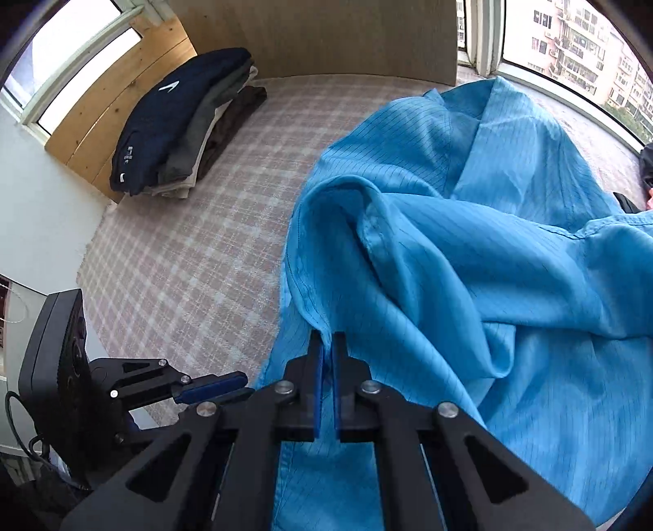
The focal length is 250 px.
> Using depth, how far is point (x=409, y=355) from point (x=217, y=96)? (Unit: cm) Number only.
37.4
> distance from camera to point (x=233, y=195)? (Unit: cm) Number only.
28.7
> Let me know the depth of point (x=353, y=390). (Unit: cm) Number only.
8.0
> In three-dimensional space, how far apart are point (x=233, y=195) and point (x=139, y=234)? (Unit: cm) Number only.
20.9
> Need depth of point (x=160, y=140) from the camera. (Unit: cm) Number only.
24.1
